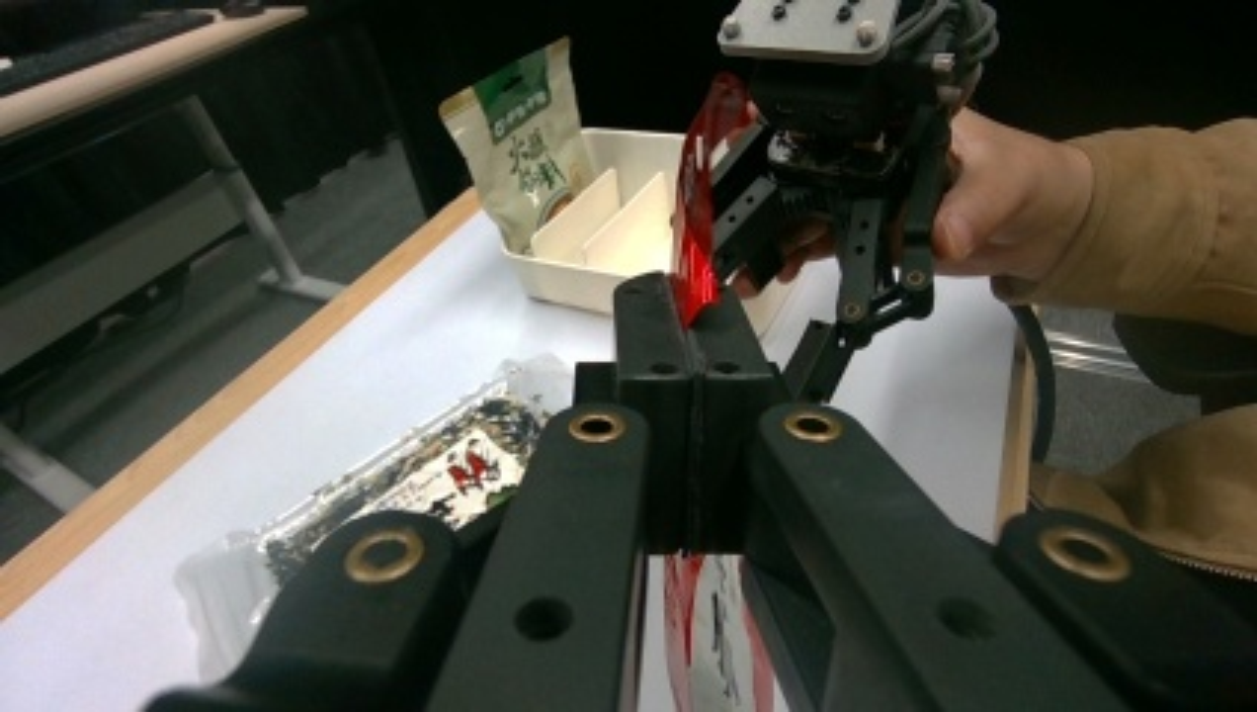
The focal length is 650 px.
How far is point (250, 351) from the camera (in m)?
1.706
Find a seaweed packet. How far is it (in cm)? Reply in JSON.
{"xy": [511, 117], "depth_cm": 48.3}
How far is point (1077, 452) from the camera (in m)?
1.151
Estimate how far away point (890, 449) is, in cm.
37.7
